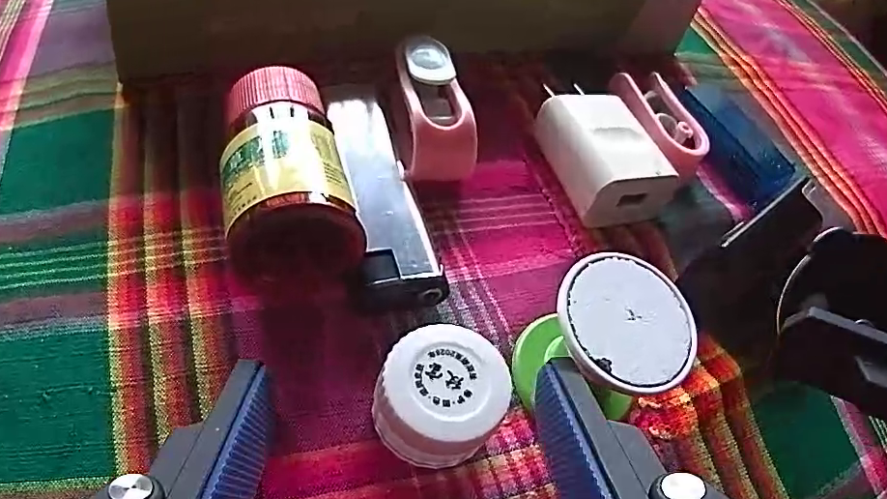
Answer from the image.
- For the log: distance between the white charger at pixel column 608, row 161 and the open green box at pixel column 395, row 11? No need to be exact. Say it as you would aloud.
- Nine centimetres
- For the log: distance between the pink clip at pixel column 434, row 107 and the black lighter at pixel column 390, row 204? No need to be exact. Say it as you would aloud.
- Four centimetres
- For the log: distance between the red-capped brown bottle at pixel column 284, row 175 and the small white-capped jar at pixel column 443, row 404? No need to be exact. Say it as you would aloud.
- Six centimetres
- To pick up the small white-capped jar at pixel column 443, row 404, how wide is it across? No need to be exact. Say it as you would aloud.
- Three centimetres
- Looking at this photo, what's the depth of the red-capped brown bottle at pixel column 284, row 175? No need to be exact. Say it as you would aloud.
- Thirteen centimetres
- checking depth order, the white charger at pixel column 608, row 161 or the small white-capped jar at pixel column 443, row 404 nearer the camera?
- The small white-capped jar
